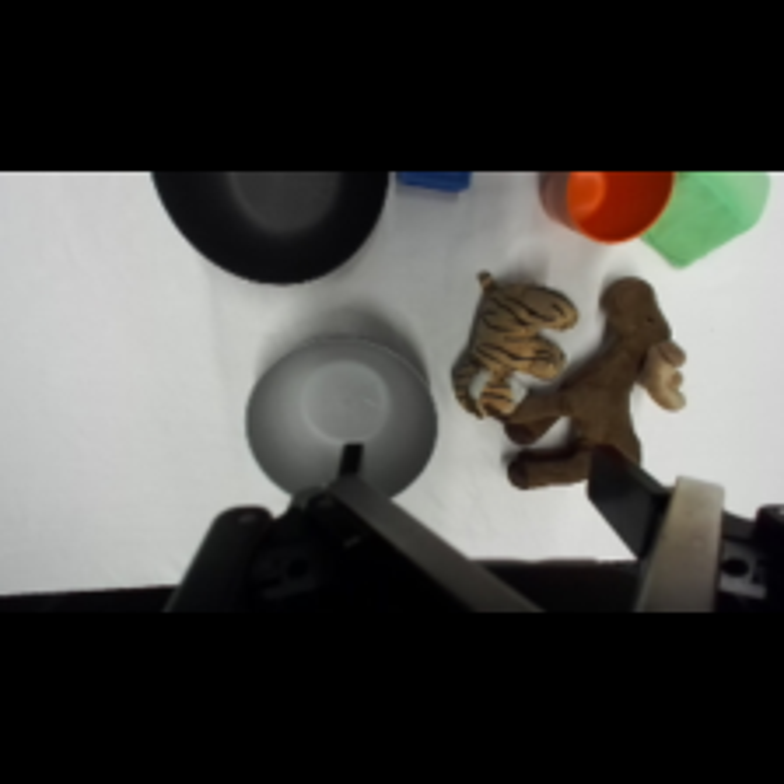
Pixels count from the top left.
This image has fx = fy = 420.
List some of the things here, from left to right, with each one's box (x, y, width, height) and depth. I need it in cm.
1. black bowl: [154, 172, 234, 112], 38.0 cm
2. gray bowl: [248, 340, 190, 157], 43.7 cm
3. tiger plush toy: [455, 273, 123, 147], 37.4 cm
4. brown moose plush toy: [497, 280, 189, 210], 38.7 cm
5. orange cup: [542, 172, 134, 73], 36.3 cm
6. green plastic container: [644, 172, 126, 94], 35.3 cm

